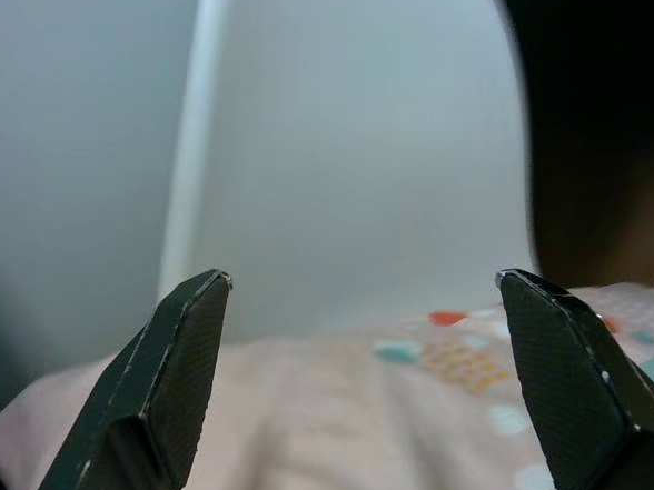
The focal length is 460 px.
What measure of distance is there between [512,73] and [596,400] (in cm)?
40.1

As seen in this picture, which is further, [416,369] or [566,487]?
[416,369]

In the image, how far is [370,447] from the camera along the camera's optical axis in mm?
202

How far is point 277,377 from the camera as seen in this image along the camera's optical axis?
241 millimetres

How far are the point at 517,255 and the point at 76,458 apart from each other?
0.474 metres

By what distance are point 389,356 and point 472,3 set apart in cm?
30.4

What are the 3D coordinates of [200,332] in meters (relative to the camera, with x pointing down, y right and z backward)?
(0.017, -0.025, -0.089)

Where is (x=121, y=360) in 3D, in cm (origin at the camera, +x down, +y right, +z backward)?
(1.9, -3.4, -7.5)

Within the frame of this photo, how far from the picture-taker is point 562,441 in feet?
0.266

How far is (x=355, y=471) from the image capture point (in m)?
0.189

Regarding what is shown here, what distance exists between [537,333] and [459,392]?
0.551 ft

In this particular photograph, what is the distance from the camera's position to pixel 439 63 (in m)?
0.377

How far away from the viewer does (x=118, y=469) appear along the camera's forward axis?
66 mm

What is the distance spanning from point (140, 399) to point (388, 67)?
0.342 metres

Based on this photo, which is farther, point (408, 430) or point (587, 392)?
point (408, 430)

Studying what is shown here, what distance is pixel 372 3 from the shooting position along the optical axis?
1.111 ft

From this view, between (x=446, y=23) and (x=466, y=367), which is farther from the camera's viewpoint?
(x=446, y=23)

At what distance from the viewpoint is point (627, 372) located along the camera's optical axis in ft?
0.235

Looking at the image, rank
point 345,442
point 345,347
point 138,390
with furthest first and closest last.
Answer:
point 345,347, point 345,442, point 138,390

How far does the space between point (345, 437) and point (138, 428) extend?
0.506 ft

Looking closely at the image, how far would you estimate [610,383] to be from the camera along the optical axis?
7.0 cm

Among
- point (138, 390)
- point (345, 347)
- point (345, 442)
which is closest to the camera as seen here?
point (138, 390)

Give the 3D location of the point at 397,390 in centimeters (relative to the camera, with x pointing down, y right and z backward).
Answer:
(7.7, 3.7, -24.0)
